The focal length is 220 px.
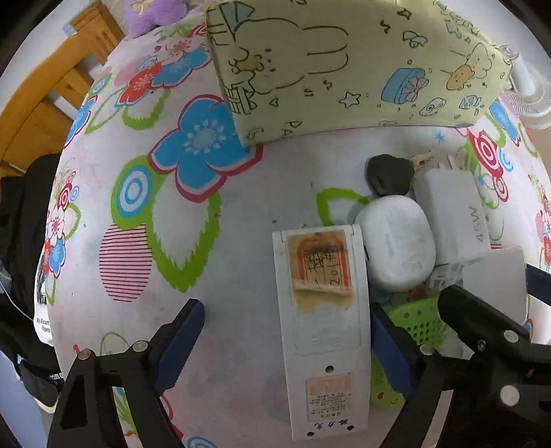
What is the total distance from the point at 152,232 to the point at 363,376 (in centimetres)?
15.3

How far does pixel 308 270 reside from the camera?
0.098 meters

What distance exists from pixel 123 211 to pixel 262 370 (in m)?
0.147

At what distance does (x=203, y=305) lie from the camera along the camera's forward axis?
0.384 feet

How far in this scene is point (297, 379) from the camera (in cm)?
8.7

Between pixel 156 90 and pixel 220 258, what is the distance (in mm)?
187

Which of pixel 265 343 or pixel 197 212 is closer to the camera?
pixel 265 343

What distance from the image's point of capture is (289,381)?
8.7cm

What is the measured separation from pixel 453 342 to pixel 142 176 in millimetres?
256

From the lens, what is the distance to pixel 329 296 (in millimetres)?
95

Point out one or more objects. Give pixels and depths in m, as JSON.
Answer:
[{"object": "flowered desk", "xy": [225, 207], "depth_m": 0.130}, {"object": "full white remote", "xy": [322, 328], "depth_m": 0.092}]

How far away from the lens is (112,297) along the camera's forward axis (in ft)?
0.398

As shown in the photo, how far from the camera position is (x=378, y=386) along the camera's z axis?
91 mm

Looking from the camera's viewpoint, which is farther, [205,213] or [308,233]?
[205,213]

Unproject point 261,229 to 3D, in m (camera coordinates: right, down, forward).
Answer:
(-0.008, 0.003, 0.126)

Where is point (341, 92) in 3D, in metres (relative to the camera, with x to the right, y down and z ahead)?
(0.034, -0.070, 0.097)

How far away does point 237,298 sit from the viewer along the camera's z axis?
4.62 inches
